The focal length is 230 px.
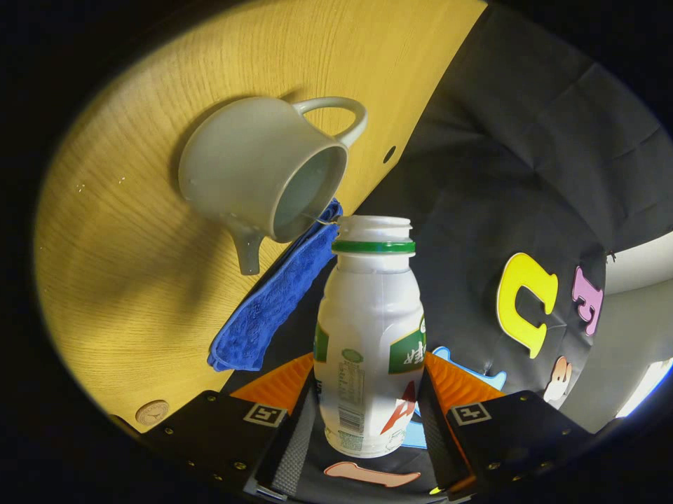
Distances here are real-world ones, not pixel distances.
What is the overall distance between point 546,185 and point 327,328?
929 mm

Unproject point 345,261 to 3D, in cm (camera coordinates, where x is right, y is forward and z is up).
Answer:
(0.4, 9.0, -0.4)

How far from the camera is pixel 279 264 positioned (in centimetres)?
35.8

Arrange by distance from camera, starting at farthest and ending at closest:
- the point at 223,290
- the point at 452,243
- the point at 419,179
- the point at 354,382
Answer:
the point at 419,179
the point at 452,243
the point at 223,290
the point at 354,382

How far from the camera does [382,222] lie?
8.6 centimetres

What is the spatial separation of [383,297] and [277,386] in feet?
0.234

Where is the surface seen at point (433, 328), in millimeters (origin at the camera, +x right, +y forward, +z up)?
(202, 415, -186)

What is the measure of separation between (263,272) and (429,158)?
0.597 m

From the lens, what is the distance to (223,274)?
24.4 cm

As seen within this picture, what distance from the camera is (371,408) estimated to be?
7.9 centimetres

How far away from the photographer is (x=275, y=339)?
0.421 metres

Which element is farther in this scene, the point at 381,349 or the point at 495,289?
the point at 495,289

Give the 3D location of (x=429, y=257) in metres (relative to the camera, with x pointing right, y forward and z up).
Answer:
(0.212, 0.480, -0.013)

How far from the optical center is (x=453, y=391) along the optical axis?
7.0 cm

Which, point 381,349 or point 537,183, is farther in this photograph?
point 537,183

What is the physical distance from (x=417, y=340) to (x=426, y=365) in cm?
3.5

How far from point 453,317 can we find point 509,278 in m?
0.220

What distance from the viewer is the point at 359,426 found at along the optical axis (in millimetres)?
82

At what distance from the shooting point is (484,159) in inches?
21.89

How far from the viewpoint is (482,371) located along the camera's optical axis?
373 millimetres

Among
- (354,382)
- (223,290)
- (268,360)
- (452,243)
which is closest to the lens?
(354,382)

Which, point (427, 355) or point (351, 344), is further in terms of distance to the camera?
point (427, 355)

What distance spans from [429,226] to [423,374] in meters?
0.479
